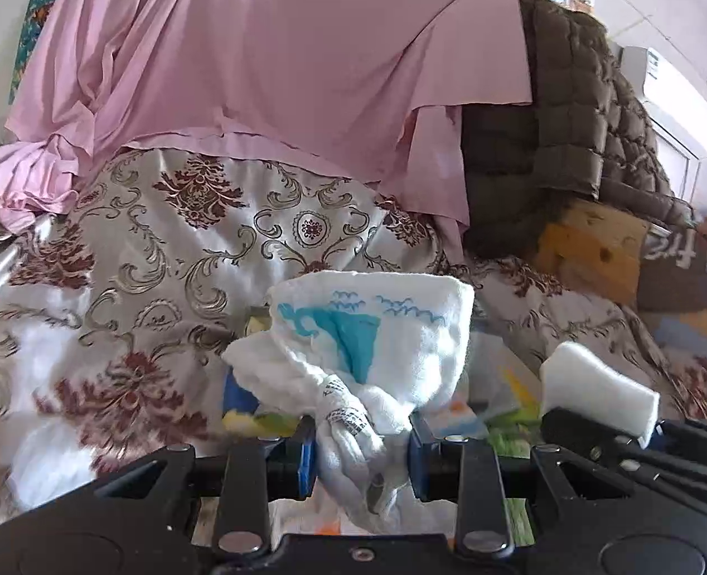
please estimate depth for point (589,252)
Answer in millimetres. around 690 millimeters
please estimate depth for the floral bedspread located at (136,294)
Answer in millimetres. around 474 millimeters
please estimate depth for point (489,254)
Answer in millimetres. around 845 millimeters
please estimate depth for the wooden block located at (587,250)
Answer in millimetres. around 692 millimeters
